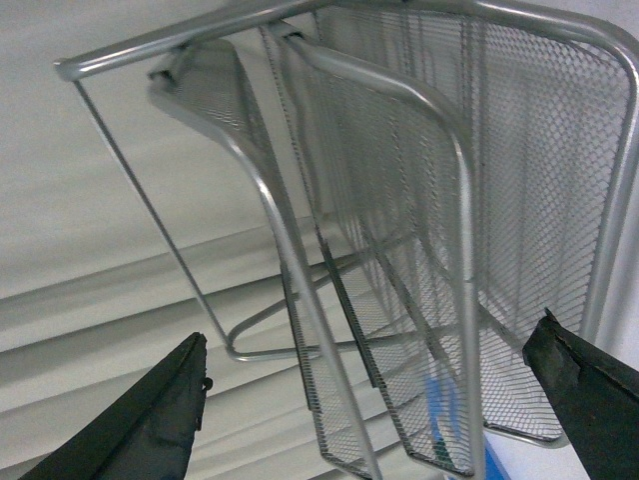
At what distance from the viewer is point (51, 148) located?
0.393 metres

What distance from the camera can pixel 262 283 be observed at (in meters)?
0.522

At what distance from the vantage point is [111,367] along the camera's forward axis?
0.519m

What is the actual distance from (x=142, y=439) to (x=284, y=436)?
2.173 ft

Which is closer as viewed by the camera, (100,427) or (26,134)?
(100,427)

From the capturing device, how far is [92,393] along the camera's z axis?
1.736 feet

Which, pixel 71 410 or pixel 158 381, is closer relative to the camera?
pixel 158 381

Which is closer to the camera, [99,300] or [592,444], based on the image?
[592,444]

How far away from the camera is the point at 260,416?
2.062ft

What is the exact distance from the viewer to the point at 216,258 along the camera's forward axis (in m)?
0.492

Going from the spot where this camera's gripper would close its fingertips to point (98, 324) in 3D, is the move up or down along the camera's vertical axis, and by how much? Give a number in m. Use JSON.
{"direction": "down", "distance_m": 0.077}

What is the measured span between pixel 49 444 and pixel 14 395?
0.093 m

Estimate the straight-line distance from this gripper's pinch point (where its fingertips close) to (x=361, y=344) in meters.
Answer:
0.278

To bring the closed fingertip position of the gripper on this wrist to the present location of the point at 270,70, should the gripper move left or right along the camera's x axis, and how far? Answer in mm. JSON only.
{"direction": "left", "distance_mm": 59}

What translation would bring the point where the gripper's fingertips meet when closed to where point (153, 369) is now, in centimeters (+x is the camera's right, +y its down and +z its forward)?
(-4.3, 0.4, -1.7)

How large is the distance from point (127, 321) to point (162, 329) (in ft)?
0.142

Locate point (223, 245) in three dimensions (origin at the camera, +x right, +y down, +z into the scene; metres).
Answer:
(-0.119, 0.001, 0.487)

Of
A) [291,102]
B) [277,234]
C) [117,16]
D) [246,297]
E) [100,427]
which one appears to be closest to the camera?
[100,427]

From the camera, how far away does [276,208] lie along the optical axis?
0.125 metres

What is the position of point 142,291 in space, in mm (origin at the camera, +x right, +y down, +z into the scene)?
(-219, 57, 487)

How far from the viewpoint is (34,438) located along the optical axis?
0.536 metres

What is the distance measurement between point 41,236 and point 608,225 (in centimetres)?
50.2

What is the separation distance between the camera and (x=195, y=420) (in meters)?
0.091

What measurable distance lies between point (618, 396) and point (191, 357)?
0.086 m

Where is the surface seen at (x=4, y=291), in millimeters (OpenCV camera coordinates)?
(-360, 53, 450)

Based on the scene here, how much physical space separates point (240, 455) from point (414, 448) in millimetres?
486

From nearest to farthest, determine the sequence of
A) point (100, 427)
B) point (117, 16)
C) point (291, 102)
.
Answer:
point (100, 427)
point (117, 16)
point (291, 102)
